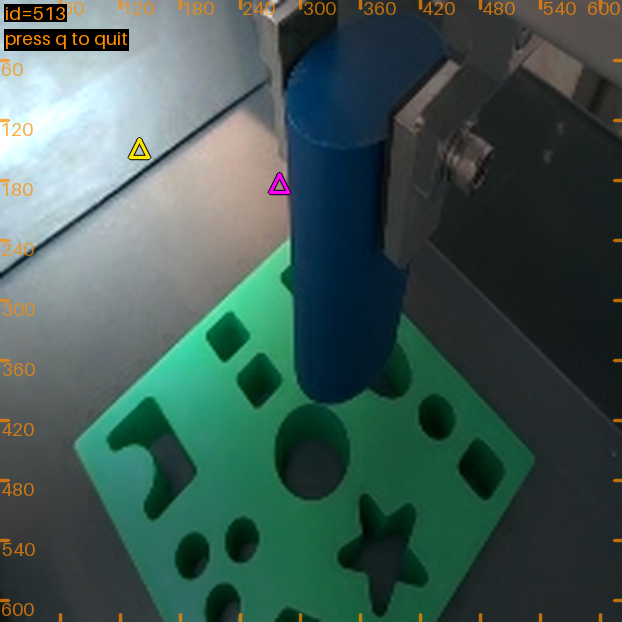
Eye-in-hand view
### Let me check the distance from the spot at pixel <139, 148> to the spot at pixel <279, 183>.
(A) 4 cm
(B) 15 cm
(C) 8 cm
(B)

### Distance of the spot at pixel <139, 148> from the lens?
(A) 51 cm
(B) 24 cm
(A)

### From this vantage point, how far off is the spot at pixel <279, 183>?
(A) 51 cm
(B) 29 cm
(A)

